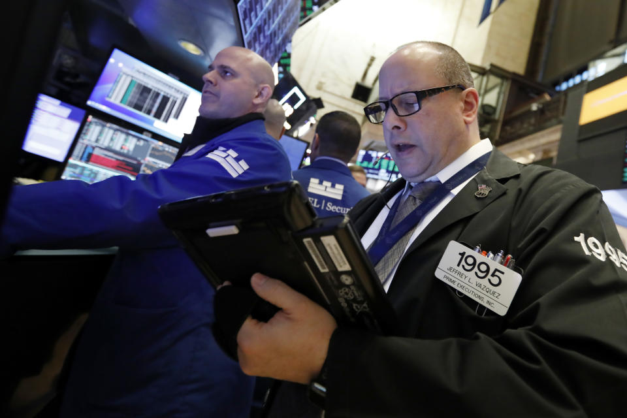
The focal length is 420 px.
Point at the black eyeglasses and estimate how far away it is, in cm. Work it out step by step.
Pixel: (403, 102)
Edges: (366, 115), (464, 87)
Apparent size = √((464 − 366)² + (115 − 87)²) = 102 px
Real size ≈ 18.0 cm
Distance from the camera = focal length × real size / apparent size = 420 × 18.0 / 102 = 74.1 cm
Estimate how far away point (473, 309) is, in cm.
51.7
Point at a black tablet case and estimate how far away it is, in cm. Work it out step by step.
Pixel: (283, 249)
Edges: (165, 204), (394, 314)
Apparent size = √((394 − 165)² + (314 − 204)²) = 254 px
Real size ≈ 26.5 cm
Distance from the camera = focal length × real size / apparent size = 420 × 26.5 / 254 = 43.8 cm
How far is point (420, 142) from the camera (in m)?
0.727
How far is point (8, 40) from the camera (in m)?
0.256
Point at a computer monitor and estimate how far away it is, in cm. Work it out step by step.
Pixel: (114, 153)
Edges: (70, 155), (177, 150)
Apparent size = √((177 − 70)² + (155 − 150)²) = 107 px
Real size ≈ 33.4 cm
Distance from the camera = focal length × real size / apparent size = 420 × 33.4 / 107 = 131.1 cm
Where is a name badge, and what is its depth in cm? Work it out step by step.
Pixel: (478, 277)
Edges: (442, 256), (513, 298)
Apparent size = √((513 − 442)² + (298 − 256)²) = 82 px
Real size ≈ 10.1 cm
Distance from the camera = focal length × real size / apparent size = 420 × 10.1 / 82 = 51.7 cm
